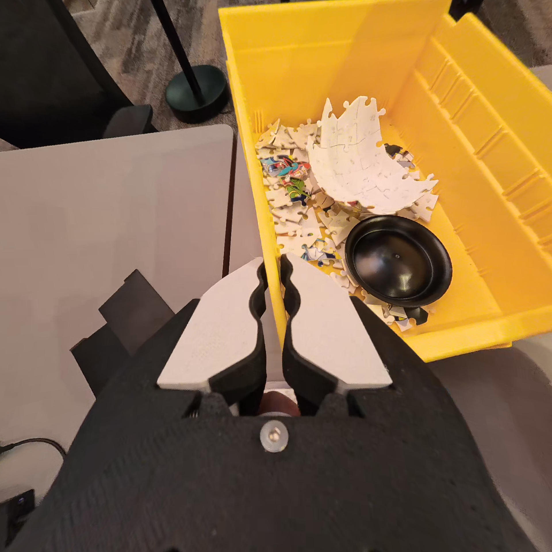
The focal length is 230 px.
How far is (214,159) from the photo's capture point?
373mm

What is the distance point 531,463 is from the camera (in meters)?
0.203

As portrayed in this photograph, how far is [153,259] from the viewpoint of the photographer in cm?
33.3

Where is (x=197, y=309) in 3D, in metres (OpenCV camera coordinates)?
(-0.030, 0.013, 0.088)

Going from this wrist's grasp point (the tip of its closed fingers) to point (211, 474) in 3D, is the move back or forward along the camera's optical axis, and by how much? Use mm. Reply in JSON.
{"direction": "back", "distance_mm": 99}

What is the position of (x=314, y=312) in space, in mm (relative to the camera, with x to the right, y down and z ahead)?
(14, 13, 86)

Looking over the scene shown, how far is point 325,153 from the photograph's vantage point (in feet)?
0.768

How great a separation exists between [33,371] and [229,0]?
99.79 inches

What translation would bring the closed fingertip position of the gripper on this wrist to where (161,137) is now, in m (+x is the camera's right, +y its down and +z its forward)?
(-0.201, -0.233, 0.264)

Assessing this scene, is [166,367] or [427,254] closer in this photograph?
[166,367]

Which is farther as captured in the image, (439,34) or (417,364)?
(439,34)

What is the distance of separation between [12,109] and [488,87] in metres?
1.007

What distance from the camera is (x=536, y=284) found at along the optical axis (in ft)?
0.582

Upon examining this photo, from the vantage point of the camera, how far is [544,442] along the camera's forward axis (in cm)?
20.6

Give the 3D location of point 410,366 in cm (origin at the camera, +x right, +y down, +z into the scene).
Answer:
(3.9, 2.6, 6.7)

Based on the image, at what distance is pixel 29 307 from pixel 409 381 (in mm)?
483

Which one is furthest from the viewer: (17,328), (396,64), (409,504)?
(17,328)

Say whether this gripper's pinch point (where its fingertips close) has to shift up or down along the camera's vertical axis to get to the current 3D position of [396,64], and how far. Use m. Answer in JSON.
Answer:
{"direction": "up", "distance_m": 0.213}

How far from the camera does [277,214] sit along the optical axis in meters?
0.246

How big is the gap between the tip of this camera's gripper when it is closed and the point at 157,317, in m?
0.235

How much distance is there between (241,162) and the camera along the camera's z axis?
355 millimetres

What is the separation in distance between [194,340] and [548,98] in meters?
0.266

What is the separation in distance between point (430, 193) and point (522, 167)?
84mm

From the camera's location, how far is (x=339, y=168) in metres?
0.240

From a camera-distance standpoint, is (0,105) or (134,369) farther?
(0,105)

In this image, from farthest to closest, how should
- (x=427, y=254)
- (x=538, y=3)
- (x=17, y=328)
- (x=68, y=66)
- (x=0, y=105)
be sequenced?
(x=538, y=3) > (x=0, y=105) > (x=68, y=66) > (x=17, y=328) > (x=427, y=254)

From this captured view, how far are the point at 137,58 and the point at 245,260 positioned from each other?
2231 mm
